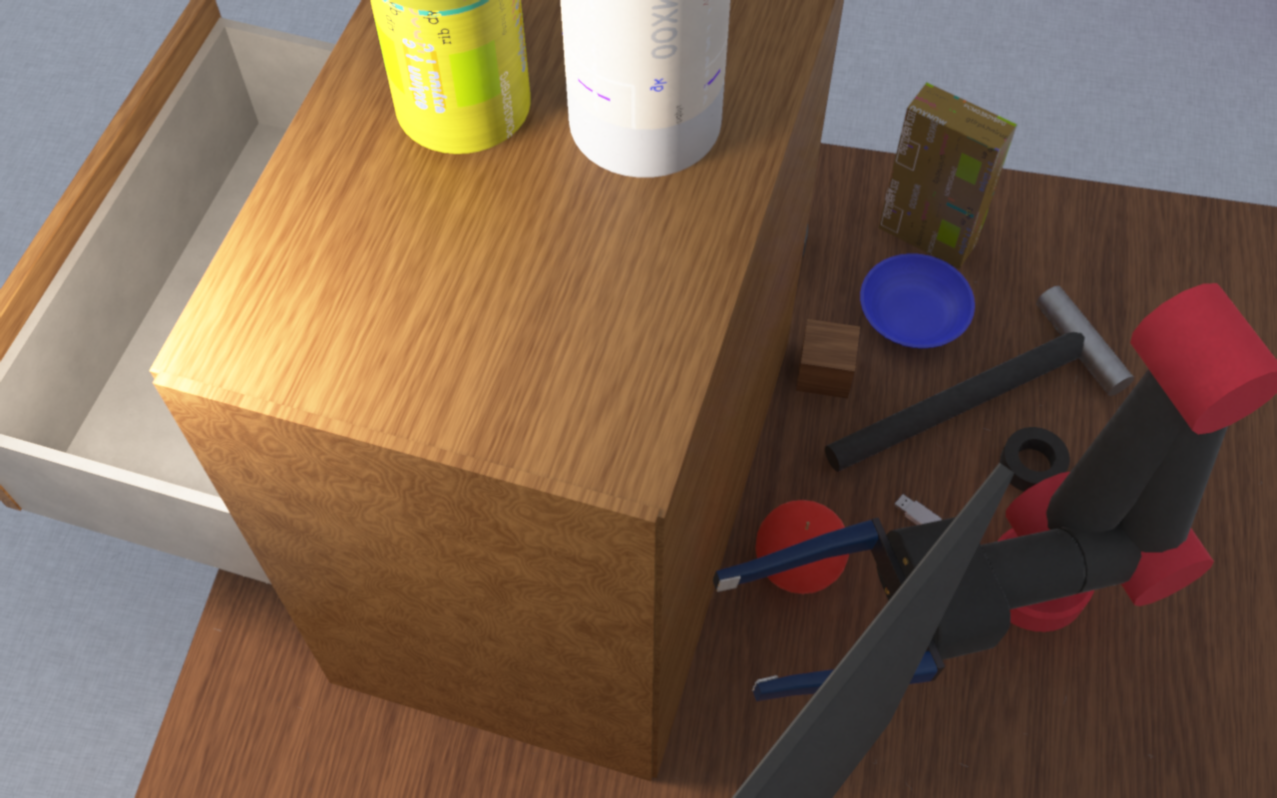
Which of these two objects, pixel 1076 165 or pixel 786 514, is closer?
pixel 786 514

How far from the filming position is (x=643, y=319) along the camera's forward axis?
2.409ft

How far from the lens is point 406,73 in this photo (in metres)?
0.739

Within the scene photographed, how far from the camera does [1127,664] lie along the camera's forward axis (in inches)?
44.19

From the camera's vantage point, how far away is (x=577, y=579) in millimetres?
767

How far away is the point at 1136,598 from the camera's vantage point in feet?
3.353

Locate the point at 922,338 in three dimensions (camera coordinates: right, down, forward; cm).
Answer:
(26.0, -5.5, 127.6)

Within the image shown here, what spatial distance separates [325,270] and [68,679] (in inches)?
50.45

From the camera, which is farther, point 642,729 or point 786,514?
point 786,514

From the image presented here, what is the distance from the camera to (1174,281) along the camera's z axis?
131.3 centimetres

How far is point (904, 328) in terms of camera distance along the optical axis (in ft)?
4.208

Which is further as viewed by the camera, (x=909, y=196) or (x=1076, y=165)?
(x=1076, y=165)

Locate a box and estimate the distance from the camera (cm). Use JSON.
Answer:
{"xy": [945, 174], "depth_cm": 123.3}

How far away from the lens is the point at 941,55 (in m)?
2.365

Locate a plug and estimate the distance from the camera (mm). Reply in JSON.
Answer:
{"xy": [915, 511], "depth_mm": 1183}

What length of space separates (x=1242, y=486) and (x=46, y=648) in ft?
4.820

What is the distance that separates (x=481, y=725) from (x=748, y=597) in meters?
0.242

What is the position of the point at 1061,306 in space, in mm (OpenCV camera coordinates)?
(385, -84, 1268)

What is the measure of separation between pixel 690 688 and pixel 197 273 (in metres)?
0.519
